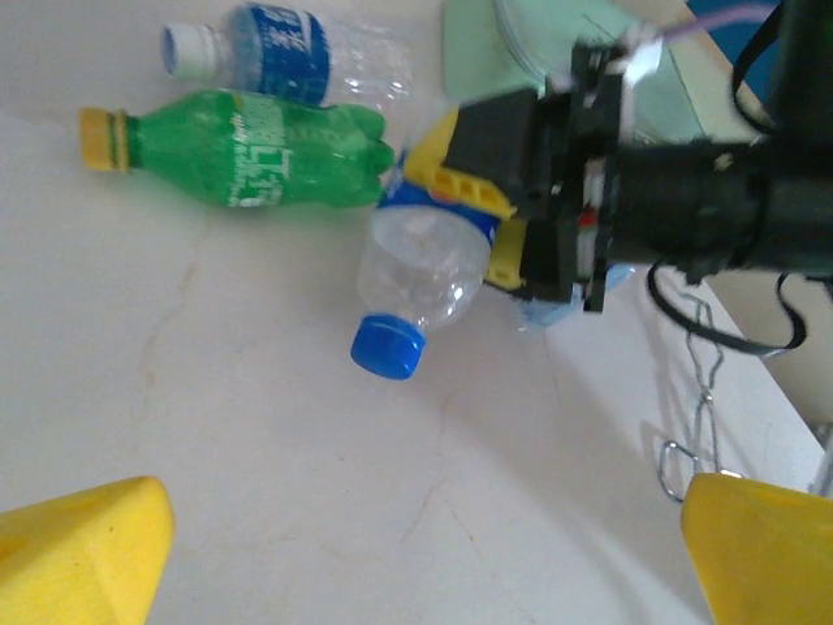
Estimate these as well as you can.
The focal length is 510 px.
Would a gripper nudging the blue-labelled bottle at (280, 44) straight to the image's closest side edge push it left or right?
left

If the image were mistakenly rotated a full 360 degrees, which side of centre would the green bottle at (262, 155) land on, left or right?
left

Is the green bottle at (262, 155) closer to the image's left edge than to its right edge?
yes

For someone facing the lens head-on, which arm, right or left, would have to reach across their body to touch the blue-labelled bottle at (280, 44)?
left

